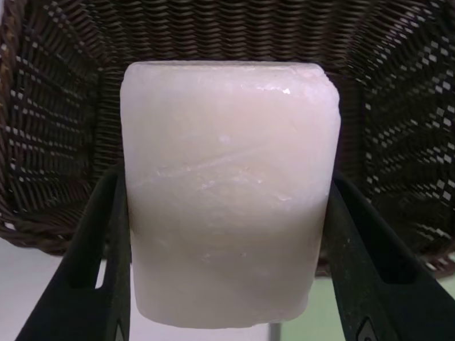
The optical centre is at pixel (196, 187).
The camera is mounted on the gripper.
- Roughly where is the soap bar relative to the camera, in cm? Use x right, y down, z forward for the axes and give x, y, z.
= (1.0, 0.1, 11.2)
